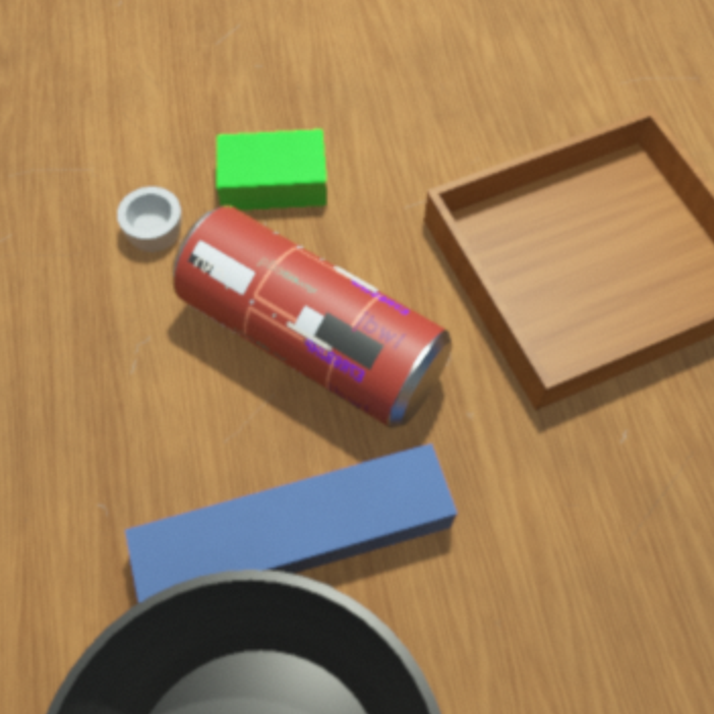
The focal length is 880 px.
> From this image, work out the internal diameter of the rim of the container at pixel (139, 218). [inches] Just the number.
1.0
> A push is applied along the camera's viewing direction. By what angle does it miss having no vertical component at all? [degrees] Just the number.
63
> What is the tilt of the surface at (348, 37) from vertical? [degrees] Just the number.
90
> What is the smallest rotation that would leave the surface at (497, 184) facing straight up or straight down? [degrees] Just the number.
88
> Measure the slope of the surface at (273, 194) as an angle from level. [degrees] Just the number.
89
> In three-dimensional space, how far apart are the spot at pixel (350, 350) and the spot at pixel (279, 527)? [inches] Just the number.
3.3
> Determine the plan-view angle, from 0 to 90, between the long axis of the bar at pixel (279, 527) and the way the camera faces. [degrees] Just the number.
71
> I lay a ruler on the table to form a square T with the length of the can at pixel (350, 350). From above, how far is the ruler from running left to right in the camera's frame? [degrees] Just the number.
58
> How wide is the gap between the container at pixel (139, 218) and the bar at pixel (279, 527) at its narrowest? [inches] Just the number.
6.0
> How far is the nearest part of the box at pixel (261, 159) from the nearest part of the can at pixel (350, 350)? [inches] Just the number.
1.0
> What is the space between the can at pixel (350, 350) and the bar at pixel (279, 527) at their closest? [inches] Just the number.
0.5
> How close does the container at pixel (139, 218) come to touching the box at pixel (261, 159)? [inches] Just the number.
0.8
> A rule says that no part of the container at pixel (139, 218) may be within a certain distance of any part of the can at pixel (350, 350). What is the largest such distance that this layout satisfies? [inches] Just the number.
1.1
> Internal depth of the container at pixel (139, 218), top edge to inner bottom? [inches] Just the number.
0.5
